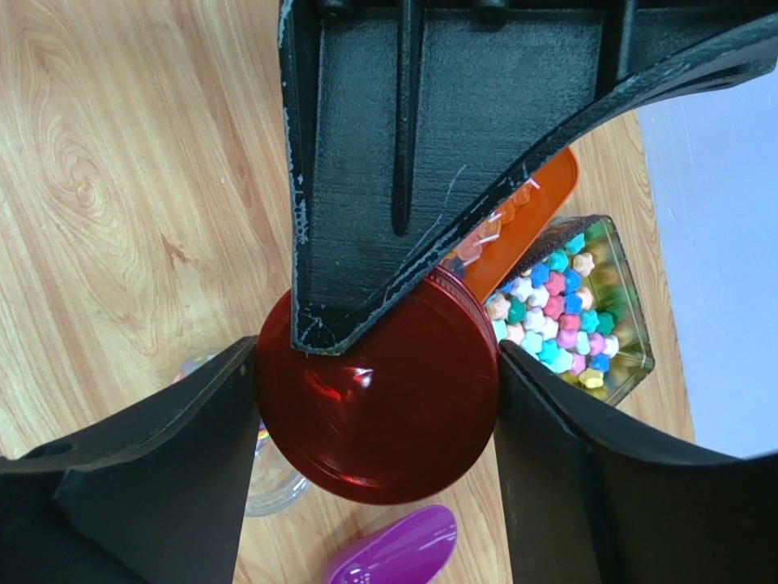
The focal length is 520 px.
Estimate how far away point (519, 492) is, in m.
0.109
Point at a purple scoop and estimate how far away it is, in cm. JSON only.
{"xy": [402, 554], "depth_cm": 40.9}
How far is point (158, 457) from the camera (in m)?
0.078
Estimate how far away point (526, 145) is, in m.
0.102
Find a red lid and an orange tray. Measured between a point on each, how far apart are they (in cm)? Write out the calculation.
Red lid: pixel (377, 414), depth ≈ 12.7 cm
Orange tray: pixel (557, 177), depth ≈ 46.1 cm
Offset in the image plane ≈ 20.8 cm
Depth offset = 46.1 - 12.7 = 33.4 cm
Total distance = √(offset in the image plane² + depth offset²) = √(20.8² + 33.4²) = 39.3 cm
